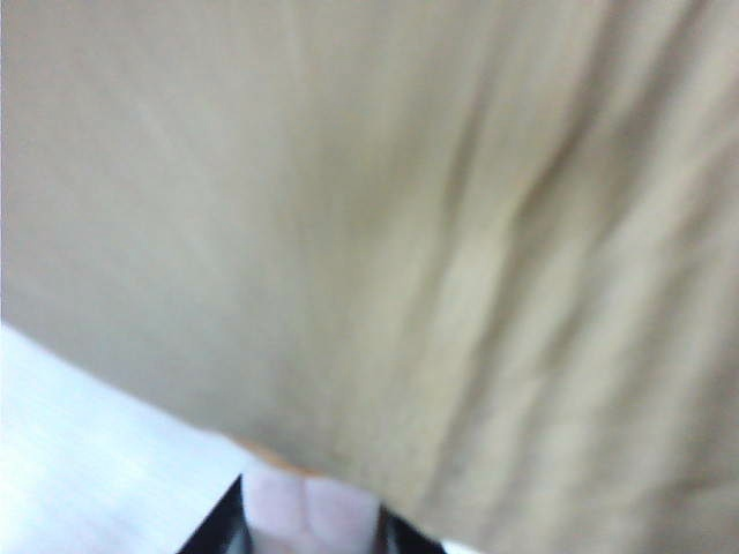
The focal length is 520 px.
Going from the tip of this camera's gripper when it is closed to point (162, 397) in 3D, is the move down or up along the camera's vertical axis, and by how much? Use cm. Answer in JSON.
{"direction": "up", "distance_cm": 2.5}

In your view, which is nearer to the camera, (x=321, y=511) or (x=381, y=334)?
(x=381, y=334)

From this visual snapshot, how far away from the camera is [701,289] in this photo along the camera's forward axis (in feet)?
0.142

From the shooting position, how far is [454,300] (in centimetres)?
4.9

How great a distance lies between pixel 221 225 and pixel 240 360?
0.53 inches

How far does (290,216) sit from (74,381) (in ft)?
0.487

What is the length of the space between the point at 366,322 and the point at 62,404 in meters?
0.151

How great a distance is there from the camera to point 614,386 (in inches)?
1.78

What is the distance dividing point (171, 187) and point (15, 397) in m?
0.151

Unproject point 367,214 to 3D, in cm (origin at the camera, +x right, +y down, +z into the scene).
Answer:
(-0.1, -0.6, 4.8)

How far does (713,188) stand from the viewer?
4.3 centimetres

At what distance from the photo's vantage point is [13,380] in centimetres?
16.4

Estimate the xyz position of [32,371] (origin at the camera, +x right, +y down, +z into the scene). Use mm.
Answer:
(-107, 30, 165)

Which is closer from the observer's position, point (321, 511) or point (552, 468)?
point (552, 468)

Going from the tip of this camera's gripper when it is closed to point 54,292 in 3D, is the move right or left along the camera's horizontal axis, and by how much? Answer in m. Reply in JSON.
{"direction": "left", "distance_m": 0.025}

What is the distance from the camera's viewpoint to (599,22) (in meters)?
0.044

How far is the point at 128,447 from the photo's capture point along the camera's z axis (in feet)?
0.518

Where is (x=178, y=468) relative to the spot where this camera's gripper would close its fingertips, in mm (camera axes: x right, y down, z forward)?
(-50, 20, 60)

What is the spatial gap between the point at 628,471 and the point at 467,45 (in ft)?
0.128

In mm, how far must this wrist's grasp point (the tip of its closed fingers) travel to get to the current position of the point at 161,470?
84

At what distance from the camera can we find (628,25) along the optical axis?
0.144ft

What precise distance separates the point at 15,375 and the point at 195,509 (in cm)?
7.2

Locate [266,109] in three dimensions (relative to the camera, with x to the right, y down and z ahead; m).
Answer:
(-0.010, -0.015, 0.048)

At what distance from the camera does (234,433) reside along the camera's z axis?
0.054m
